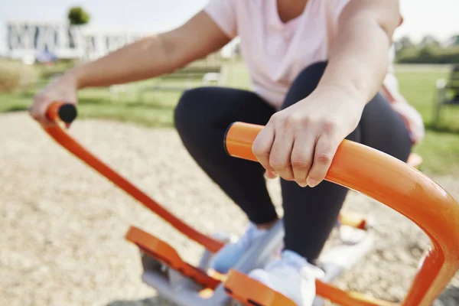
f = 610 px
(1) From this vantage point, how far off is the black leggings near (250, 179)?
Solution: 5 feet
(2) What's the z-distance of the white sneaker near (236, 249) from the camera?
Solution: 5 feet
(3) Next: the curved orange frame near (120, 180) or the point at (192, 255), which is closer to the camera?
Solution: the curved orange frame near (120, 180)
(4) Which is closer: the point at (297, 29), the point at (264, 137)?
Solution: the point at (264, 137)
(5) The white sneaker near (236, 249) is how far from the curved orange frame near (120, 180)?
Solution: 1 foot
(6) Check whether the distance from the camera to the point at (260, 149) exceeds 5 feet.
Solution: nope
